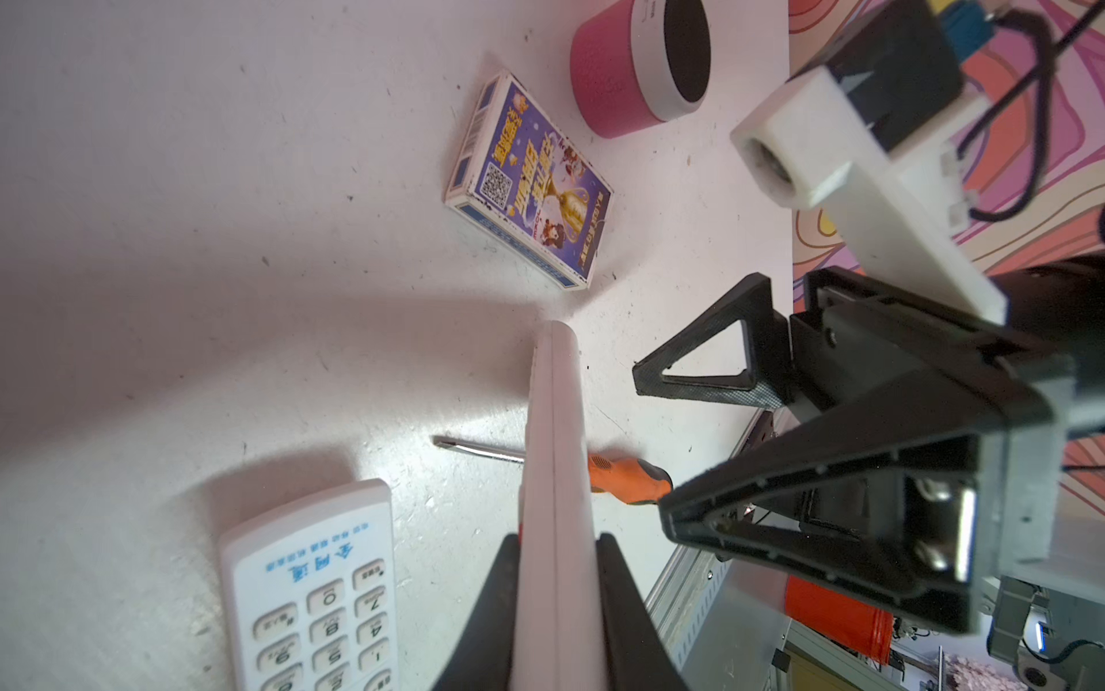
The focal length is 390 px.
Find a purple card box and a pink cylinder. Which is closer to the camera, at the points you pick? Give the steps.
Purple card box: pixel (530, 186), depth ≈ 18.3 cm
Pink cylinder: pixel (603, 78), depth ≈ 21.0 cm
Comparison: 18.3 < 21.0
Closer to the camera: purple card box
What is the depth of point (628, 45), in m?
0.195
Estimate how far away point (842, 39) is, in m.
0.104
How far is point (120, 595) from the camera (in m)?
0.111
